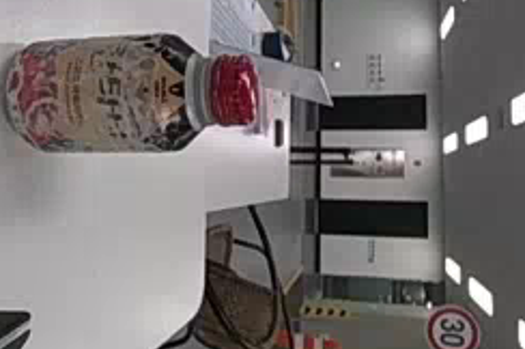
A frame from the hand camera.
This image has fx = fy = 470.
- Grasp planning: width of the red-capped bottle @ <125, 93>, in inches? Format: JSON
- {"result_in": 2.4}
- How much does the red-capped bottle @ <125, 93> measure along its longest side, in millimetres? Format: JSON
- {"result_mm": 134}
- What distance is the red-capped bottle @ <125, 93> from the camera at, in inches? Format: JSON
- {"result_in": 9.1}
